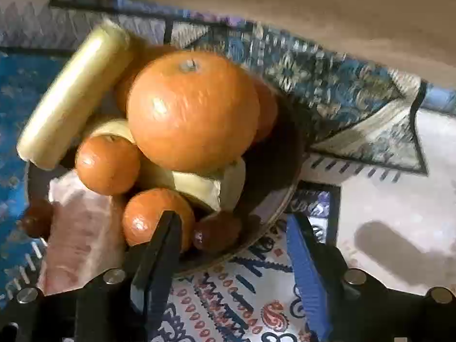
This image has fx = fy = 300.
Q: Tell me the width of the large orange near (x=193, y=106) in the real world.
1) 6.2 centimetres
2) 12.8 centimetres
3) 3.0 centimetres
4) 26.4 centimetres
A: 1) 6.2 centimetres
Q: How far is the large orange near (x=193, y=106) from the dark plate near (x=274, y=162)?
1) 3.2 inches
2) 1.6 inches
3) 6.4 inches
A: 1) 3.2 inches
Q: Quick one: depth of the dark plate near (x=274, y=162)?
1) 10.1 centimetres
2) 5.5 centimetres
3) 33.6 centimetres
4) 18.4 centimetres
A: 4) 18.4 centimetres
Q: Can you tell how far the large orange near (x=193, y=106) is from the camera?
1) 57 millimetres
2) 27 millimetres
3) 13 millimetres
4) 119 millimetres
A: 4) 119 millimetres
